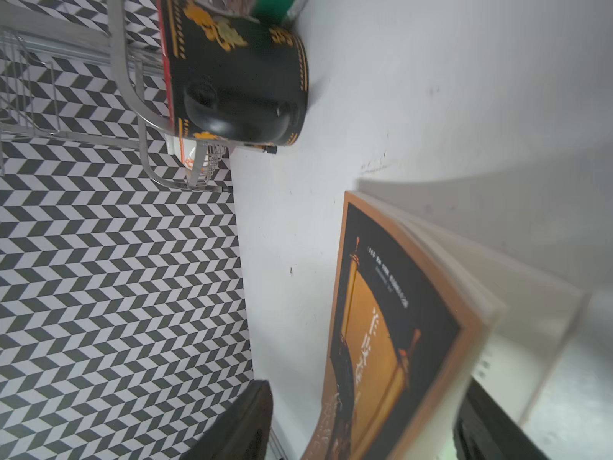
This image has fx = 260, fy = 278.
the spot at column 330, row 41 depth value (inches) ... 7.9
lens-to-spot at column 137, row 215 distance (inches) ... 22.3
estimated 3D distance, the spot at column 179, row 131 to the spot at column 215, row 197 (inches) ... 16.0
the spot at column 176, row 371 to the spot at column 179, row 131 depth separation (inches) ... 14.4
